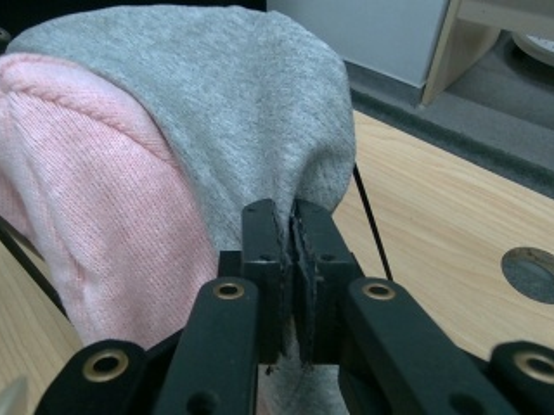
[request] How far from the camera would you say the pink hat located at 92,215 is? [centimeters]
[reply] approx. 11.0 cm
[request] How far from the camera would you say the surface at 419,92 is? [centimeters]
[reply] approx. 139.7 cm
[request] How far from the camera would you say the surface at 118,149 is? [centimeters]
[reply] approx. 11.5 cm
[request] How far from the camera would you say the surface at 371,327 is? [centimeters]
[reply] approx. 6.1 cm
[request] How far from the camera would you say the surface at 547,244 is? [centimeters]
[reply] approx. 31.3 cm
